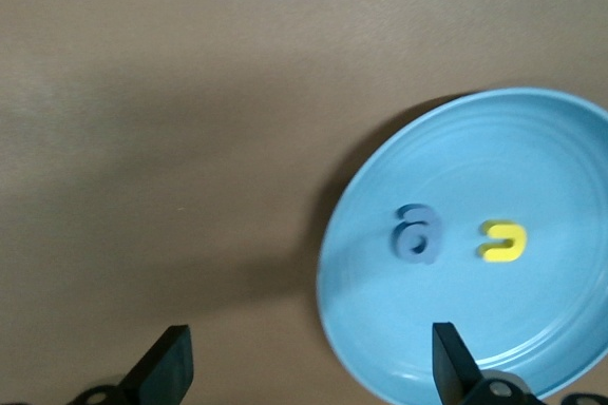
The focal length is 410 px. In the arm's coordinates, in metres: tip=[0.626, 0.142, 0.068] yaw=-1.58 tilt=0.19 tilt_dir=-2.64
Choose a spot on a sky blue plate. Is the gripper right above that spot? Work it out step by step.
Sky blue plate: pixel (591, 170)
Going straight down, the gripper lands at: (308, 252)
Error right in the picture ≈ 0.161 m
Error up in the picture ≈ 0.043 m
Picture right, in the arm's axes = (cos(yaw), sin(yaw)) = (cos(-1.58), sin(-1.58)) = (-0.009, -1.000)
Picture up, in the arm's axes = (-sin(yaw), cos(yaw)) = (1.000, -0.009)
Move = error right × picture right + error up × picture up = 0.161 × (-0.009, -1.000) + 0.043 × (1.000, -0.009) = (0.042, -0.161) m
New position = tip + move = (0.626, 0.142) + (0.042, -0.161) = (0.668, -0.019) m
Distance to move = √(0.042² + (-0.161)²) = 0.166 m
Lined up (within 0.02 m)? 0.166 ≥ 0.02, so no
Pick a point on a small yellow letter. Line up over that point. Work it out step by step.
Small yellow letter: pixel (502, 242)
Going straight down, the gripper lands at: (308, 252)
Error right in the picture ≈ 0.113 m
Error up in the picture ≈ 0.002 m
Picture right, in the arm's axes = (cos(yaw), sin(yaw)) = (cos(-1.58), sin(-1.58)) = (-0.009, -1.000)
Picture up, in the arm's axes = (-sin(yaw), cos(yaw)) = (1.000, -0.009)
Move = error right × picture right + error up × picture up = 0.113 × (-0.009, -1.000) + 0.002 × (1.000, -0.009) = (0.001, -0.113) m
New position = tip + move = (0.626, 0.142) + (0.001, -0.113) = (0.627, 0.029) m
Distance to move = √(0.001² + (-0.113)²) = 0.113 m
Lined up before the move (within 0.02 m)? 0.113 ≥ 0.02, so no
